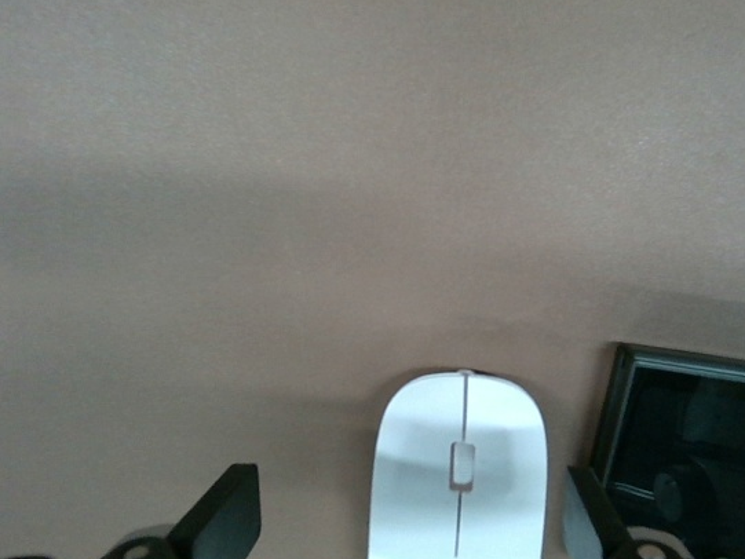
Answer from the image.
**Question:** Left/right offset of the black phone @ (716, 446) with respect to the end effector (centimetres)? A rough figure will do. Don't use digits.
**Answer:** Right: ten centimetres.

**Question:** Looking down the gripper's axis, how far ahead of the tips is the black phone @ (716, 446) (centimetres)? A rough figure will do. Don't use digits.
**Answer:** One centimetre.

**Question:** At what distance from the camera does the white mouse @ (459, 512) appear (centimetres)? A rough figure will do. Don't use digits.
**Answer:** Seventeen centimetres.

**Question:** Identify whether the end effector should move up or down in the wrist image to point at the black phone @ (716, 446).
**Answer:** Up.

